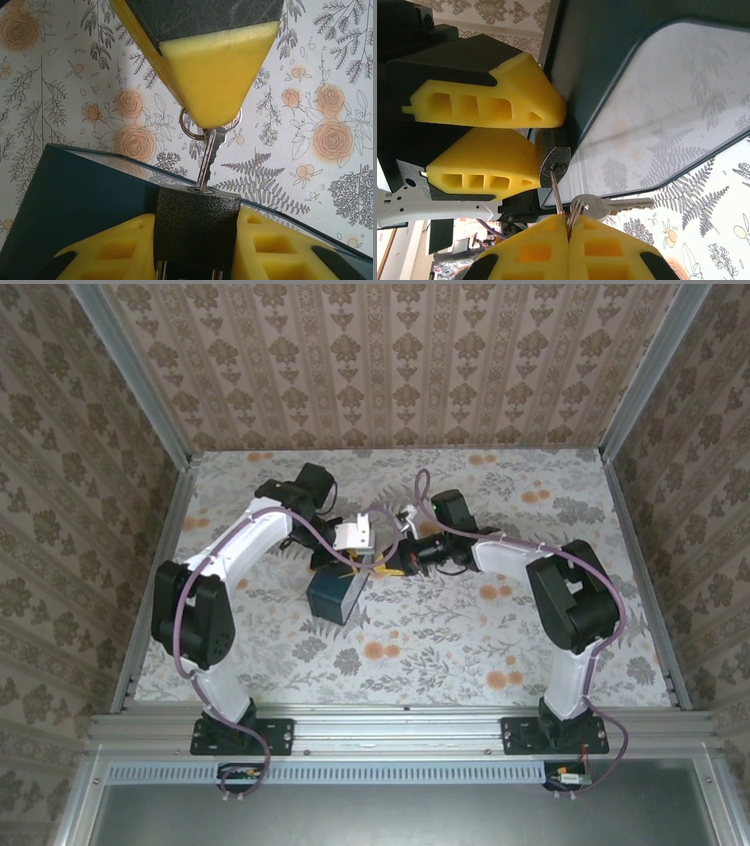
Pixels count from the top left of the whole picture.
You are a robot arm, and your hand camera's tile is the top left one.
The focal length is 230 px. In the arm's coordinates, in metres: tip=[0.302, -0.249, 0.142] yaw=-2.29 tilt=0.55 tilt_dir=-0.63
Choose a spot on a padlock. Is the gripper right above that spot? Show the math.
Padlock: pixel (197, 233)
Going straight down, the gripper lands at: (192, 223)
Gap right in the picture ~ 0.002 m
Gap up in the picture ~ -0.001 m
Picture right, in the arm's axes = (cos(yaw), sin(yaw)) = (cos(-2.29), sin(-2.29)) = (-0.659, -0.752)
Picture up, in the arm's axes = (-sin(yaw), cos(yaw)) = (0.752, -0.659)
Move = gap right * picture right + gap up * picture up = 0.002 * (-0.659, -0.752) + (-0.001) * (0.752, -0.659) = (-0.002, -0.001) m
Goal = tip + move = (0.302, -0.249) + (-0.002, -0.001) = (0.300, -0.250) m
Length of the move = sqrt((-0.002)**2 + (-0.001)**2) = 0.002 m
Lined up (within 0.02 m)? 0.002 < 0.02, so yes
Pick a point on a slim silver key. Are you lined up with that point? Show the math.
Slim silver key: pixel (208, 160)
Going straight down, the gripper lands at: (192, 223)
Gap right in the picture ~ 0.007 m
Gap up in the picture ~ 0.026 m
Picture right, in the arm's axes = (cos(yaw), sin(yaw)) = (cos(-2.29), sin(-2.29)) = (-0.659, -0.752)
Picture up, in the arm's axes = (-sin(yaw), cos(yaw)) = (0.752, -0.659)
Move = gap right * picture right + gap up * picture up = 0.007 * (-0.659, -0.752) + 0.026 * (0.752, -0.659) = (0.015, -0.022) m
Goal = tip + move = (0.302, -0.249) + (0.015, -0.022) = (0.317, -0.271) m
Length of the move = sqrt(0.015**2 + (-0.022)**2) = 0.027 m
Lined up (within 0.02 m)? 0.027 >= 0.02, so no
